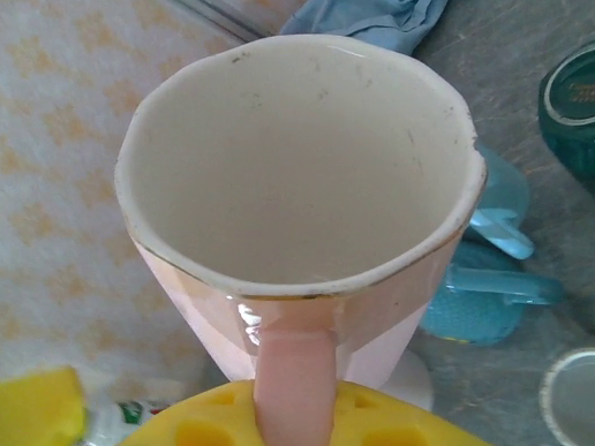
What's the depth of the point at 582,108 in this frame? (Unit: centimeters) 24 cm
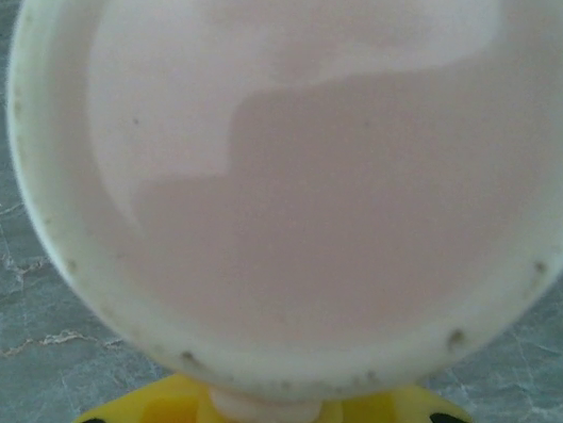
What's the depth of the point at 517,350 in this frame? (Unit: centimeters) 14 cm
